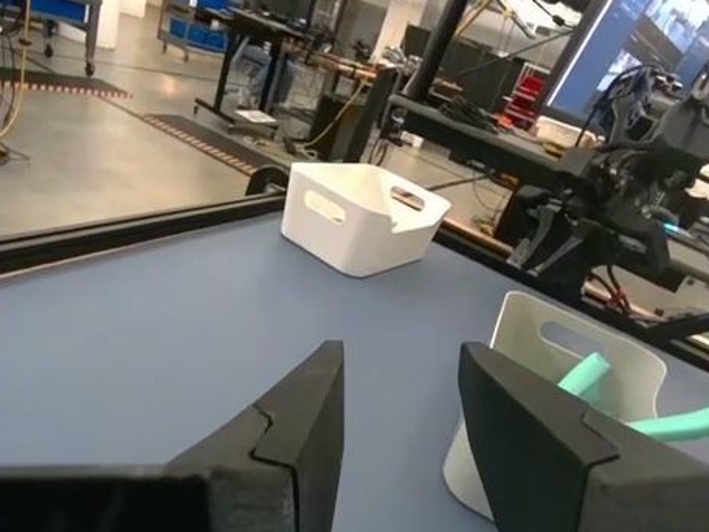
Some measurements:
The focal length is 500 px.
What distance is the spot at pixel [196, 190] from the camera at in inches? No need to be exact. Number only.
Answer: 113
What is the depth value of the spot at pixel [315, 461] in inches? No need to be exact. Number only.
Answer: 3
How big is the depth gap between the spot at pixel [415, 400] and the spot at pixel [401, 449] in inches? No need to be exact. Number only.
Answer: 2
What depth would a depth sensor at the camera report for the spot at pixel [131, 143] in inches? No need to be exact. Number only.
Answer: 127
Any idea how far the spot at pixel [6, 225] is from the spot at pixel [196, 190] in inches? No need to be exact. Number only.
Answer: 42
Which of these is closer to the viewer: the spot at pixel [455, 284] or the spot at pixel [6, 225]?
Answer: spot at pixel [455, 284]
